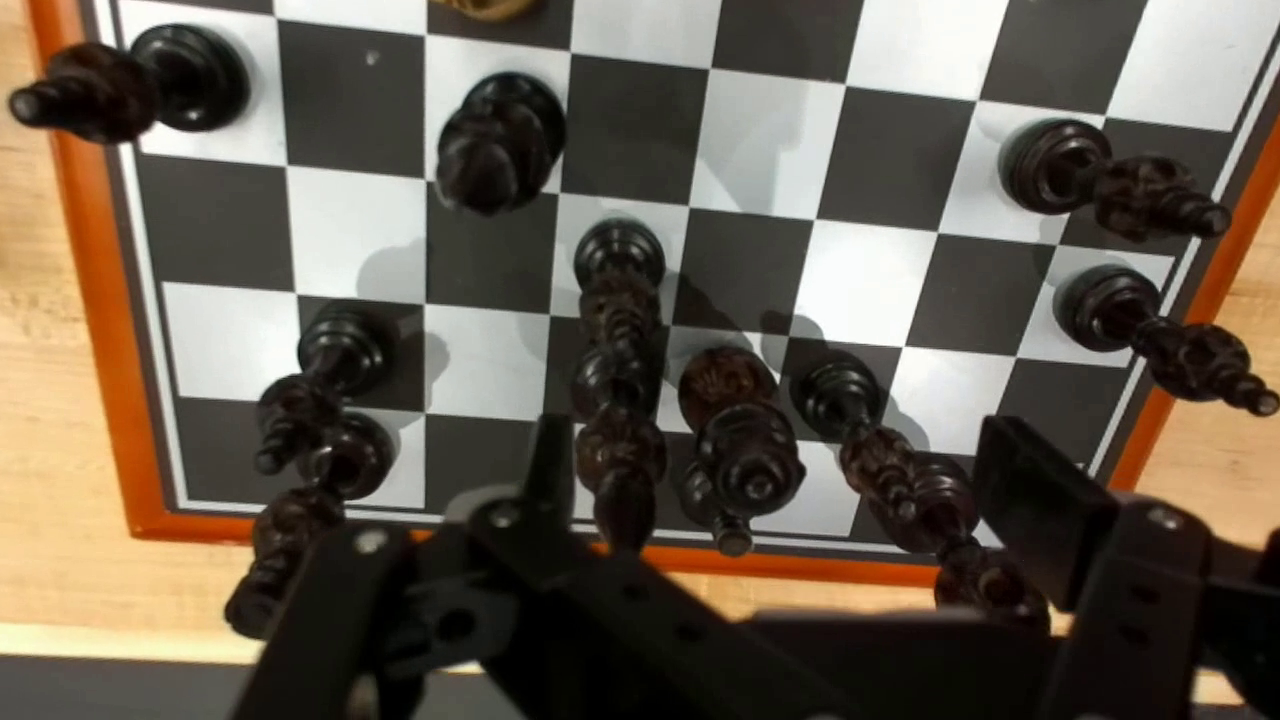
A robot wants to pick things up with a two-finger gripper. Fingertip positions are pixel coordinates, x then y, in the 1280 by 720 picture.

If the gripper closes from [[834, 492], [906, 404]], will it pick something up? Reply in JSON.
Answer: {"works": true}

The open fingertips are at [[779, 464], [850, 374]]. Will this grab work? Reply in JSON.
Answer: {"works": false, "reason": "misses"}

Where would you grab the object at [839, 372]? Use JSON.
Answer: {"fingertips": [[762, 448], [971, 448]]}

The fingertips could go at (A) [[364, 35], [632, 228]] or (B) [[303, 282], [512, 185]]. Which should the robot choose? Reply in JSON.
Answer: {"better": "A", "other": "finger_hits_object"}

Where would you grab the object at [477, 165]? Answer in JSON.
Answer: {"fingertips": [[449, 214], [551, 75]]}

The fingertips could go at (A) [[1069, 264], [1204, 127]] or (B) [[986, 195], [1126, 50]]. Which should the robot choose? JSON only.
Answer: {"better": "A", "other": "misses"}

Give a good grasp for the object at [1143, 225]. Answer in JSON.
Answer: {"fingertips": [[1076, 267], [1167, 107]]}

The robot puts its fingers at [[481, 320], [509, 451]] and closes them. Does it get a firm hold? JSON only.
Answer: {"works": false, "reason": "misses"}

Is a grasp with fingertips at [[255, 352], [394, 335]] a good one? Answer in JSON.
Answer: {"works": false, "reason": "slips"}

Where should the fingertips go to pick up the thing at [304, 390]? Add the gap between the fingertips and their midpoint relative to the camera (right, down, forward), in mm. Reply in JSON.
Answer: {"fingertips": [[281, 346], [335, 449]], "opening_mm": 33, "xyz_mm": [-91, 10, 202]}

